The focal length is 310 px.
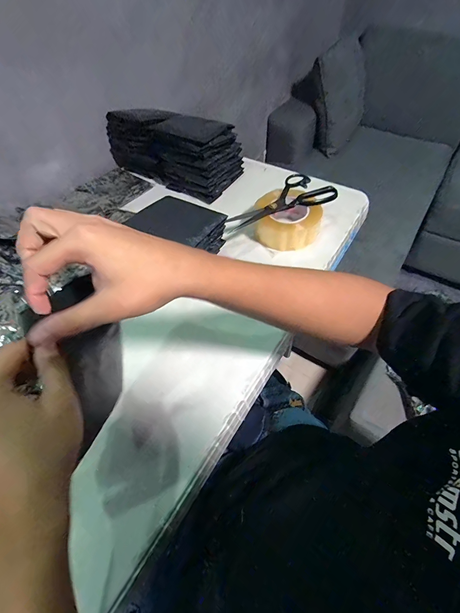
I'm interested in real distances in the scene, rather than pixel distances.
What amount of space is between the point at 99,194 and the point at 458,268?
146.9cm

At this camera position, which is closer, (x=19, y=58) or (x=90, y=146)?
(x=19, y=58)

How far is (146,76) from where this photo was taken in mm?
1098

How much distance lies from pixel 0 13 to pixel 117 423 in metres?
0.719

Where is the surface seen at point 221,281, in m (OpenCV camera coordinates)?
(-0.008, -0.023, 0.280)

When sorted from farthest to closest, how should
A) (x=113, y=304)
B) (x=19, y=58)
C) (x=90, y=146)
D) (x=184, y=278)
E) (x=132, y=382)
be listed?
(x=90, y=146) → (x=19, y=58) → (x=132, y=382) → (x=184, y=278) → (x=113, y=304)

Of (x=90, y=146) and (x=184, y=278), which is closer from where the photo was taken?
(x=184, y=278)

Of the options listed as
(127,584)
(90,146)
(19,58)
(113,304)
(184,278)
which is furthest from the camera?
(90,146)

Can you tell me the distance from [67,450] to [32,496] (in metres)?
0.035

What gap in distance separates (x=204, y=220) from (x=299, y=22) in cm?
114.0

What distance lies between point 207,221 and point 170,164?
0.861 ft

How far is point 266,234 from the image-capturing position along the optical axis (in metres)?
0.597

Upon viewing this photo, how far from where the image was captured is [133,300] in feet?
0.785

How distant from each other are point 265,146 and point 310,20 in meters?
0.448

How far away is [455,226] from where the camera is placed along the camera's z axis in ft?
4.004

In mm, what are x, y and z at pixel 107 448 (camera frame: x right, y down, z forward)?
(-160, 184, 401)

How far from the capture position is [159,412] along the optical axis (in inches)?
16.83

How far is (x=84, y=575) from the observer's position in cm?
32.6

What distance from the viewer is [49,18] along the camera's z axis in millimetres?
595

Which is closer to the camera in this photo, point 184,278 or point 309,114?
point 184,278

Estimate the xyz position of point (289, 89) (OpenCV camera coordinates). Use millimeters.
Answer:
(259, -950, 1351)

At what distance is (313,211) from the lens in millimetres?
589

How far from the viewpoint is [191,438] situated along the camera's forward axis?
1.344 ft
